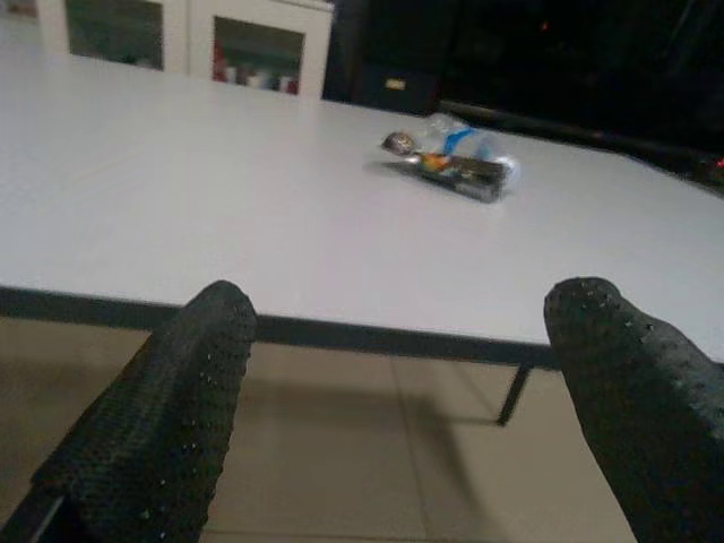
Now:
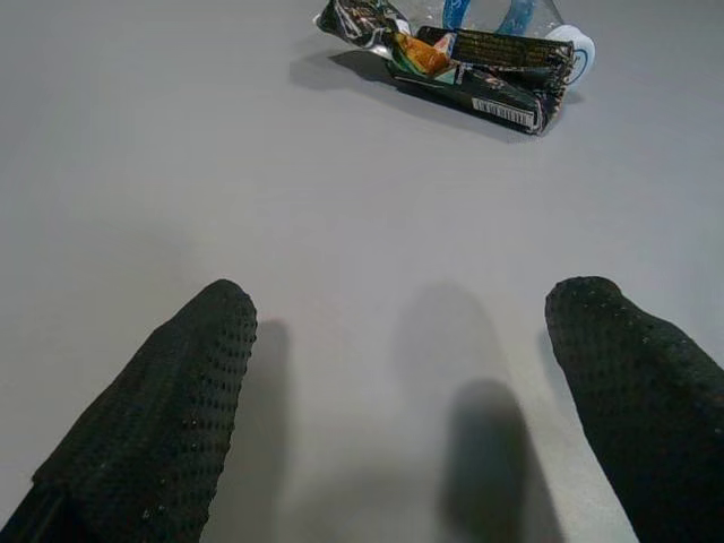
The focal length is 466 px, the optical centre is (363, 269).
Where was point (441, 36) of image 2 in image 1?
[443, 156]
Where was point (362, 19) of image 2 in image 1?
[408, 144]
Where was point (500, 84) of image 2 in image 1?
[471, 178]
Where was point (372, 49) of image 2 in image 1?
[412, 158]
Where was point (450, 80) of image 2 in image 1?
[447, 175]
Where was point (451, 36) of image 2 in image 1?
[448, 157]
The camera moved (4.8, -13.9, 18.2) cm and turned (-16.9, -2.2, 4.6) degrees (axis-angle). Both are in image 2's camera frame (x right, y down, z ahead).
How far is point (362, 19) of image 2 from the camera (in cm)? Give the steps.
Same point in image 1: (408, 144)
Lens distortion: small
With the camera's turn undone = (408, 144) rotated by (16.9, 2.2, -4.6) degrees = (416, -27)
Shift in x = 416 − 362 = 54 px
Pixels from centre = 416 − 363 = 53 px
Depth = (focal length × move right − pixels from centre × move ahead) / shift = (466 × 4.8 − 53 × 18.2) / 54 = (2236.8 − 964.6) / 54 = 1272.2 / 54 = 23.6 cm
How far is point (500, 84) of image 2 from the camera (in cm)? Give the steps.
Same point in image 1: (471, 178)
Lens distortion: small
With the camera's turn undone = (471, 178) rotated by (16.9, 2.2, -4.6) degrees = (489, 9)
Shift in y = 9 − 84 = -75 px
Pixels from centre = 9 − 269 = -260 px
Depth = (focal length × move down − pixels from centre × move ahead) / shift = (466 × (-13.9) − (-260) × 18.2) / (-75) = (-6477.4 − (-4732)) / (-75) = -1745.4 / (-75) = 23.3 cm
